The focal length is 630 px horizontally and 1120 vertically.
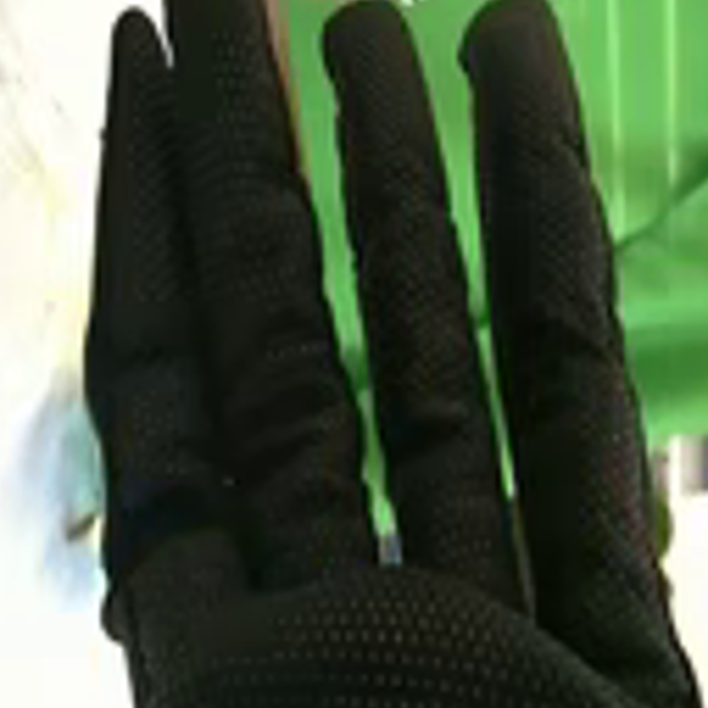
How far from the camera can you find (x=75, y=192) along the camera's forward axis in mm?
224

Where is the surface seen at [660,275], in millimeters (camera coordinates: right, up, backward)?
(648, 92, -1276)

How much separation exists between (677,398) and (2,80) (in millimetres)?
1394

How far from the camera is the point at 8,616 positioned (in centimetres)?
18.9

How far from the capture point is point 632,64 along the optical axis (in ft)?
3.941

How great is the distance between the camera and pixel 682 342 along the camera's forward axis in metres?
1.300

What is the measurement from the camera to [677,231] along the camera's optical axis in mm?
1249

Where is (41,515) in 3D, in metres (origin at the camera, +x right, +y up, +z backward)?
(-0.095, -0.028, -0.202)

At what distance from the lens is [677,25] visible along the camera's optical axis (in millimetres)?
1171

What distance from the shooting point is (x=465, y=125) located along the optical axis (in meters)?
1.290

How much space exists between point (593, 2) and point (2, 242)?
1213mm

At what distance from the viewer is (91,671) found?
8.62 inches

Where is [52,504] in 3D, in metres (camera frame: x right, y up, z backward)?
(-0.094, -0.026, -0.207)

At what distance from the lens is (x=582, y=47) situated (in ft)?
3.986
